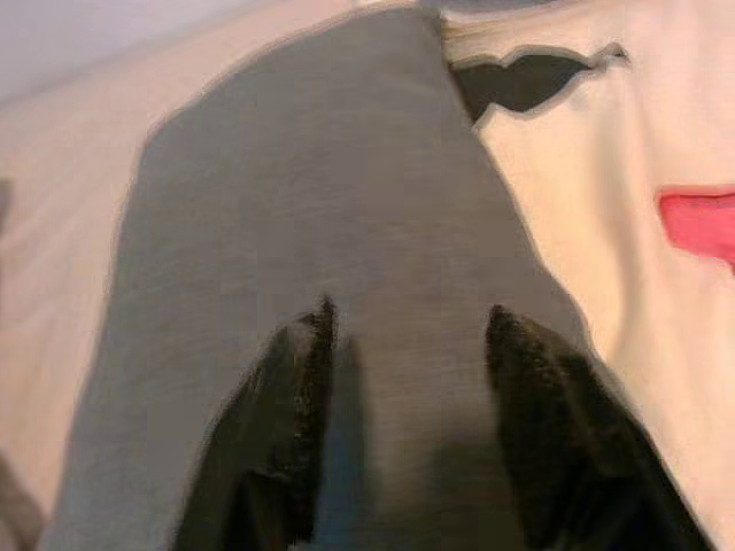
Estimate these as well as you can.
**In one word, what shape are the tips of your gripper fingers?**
Pointed

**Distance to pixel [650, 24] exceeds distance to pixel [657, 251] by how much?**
Approx. 10.5 cm

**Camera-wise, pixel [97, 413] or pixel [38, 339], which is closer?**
Pixel [97, 413]

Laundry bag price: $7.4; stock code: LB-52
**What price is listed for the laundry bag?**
The laundry bag is listed at $7.4.

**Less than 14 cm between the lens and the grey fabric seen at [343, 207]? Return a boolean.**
False

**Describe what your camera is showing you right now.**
A large grey surface that looks like cloth fills the middle of the view, with pale, cream-coloured material around it. A dark shape and a reddish-pink patch are on the right side. My two dark gripper fingers reach in from the bottom.

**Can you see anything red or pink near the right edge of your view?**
Yes, there is a reddish-pink patch near the right edge.

